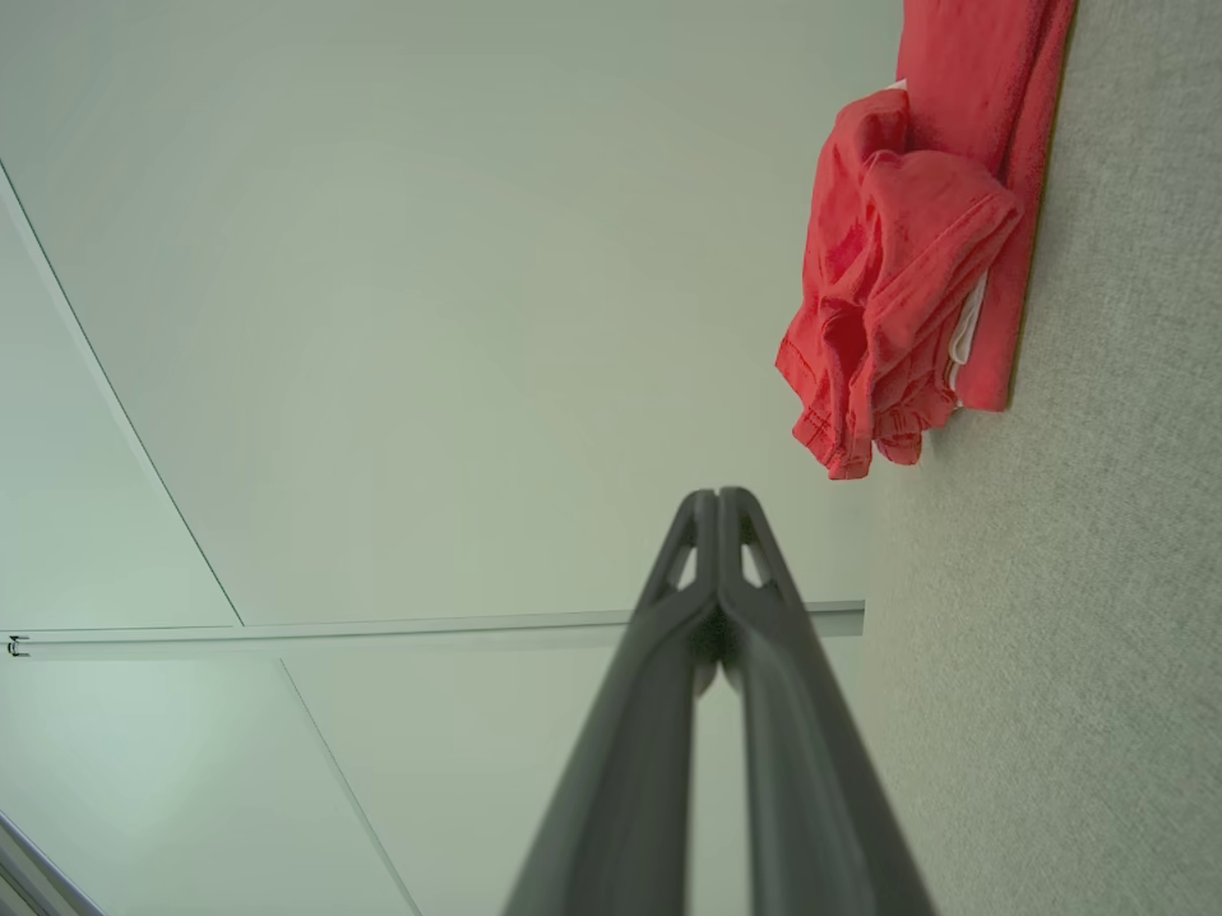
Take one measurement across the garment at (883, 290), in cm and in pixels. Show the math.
Actual size ≈ 14.2 cm
Opposite edges: (825, 464), (931, 151)
Size in pixels = √((931 − 825)² + (464 − 151)²) = 330 px
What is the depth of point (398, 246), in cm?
64.1
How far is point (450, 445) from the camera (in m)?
0.763
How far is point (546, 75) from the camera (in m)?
0.565
